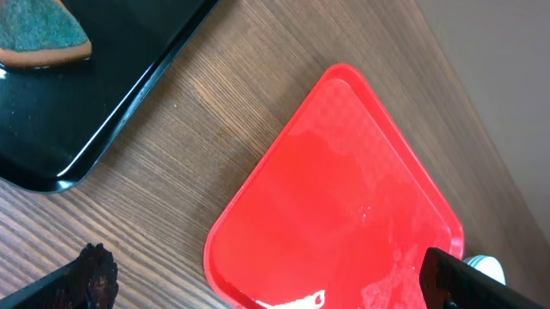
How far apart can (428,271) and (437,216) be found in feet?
1.537

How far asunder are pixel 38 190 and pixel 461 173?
0.606 meters

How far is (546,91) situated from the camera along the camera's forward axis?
496 mm

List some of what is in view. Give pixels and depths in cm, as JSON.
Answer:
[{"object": "sponge", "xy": [36, 27], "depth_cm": 18.9}]

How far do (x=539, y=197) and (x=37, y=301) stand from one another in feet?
2.922

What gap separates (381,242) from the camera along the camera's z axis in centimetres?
42.0

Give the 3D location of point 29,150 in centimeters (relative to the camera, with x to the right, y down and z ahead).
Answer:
(-17.1, -0.3, 20.8)

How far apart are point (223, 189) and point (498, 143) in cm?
60.5

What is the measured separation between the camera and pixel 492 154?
2.059 ft

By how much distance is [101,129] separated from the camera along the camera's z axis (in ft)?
0.764

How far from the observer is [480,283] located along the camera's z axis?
0.231 ft

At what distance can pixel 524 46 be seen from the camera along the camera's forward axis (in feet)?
1.511

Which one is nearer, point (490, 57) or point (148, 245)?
point (148, 245)

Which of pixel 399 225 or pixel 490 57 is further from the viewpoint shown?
pixel 490 57

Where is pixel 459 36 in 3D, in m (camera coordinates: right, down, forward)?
(0.295, -0.189, 0.496)

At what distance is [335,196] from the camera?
0.374 meters

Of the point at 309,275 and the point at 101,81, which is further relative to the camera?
the point at 309,275

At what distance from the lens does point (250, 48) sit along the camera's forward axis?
31.6cm
